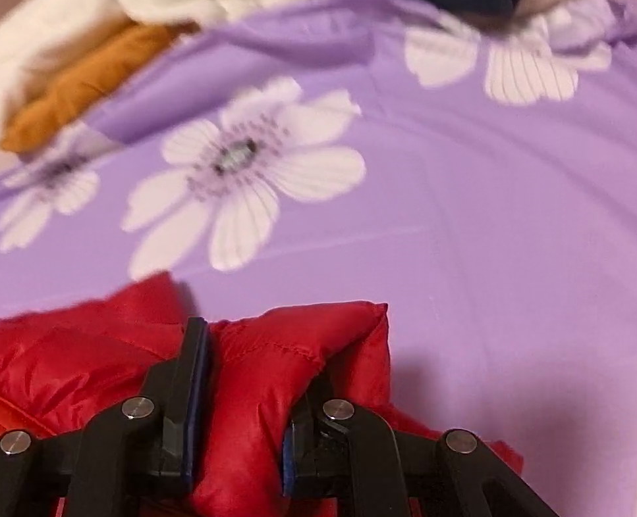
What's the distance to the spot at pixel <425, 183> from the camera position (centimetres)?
24.7
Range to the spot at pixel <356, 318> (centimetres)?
11.9
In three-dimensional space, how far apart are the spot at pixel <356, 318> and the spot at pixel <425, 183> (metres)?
0.153
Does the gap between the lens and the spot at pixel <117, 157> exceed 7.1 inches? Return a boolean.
True
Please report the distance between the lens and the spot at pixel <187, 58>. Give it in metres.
0.376
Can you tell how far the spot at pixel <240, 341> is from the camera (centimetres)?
10.6
